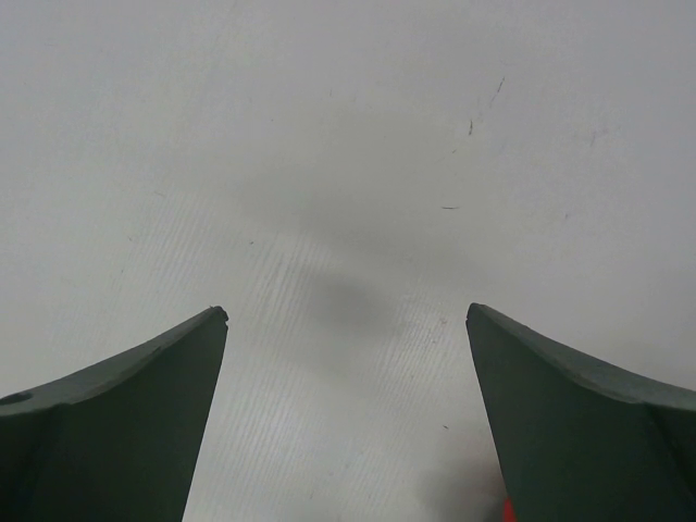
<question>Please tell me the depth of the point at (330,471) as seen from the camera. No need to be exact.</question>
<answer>Roughly 0.33 meters.</answer>
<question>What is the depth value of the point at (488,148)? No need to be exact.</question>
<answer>Roughly 0.34 meters.</answer>
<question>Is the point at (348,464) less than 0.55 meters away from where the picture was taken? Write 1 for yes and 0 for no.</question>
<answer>1</answer>
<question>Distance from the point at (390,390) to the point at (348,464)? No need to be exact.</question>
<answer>Roughly 0.07 meters.</answer>
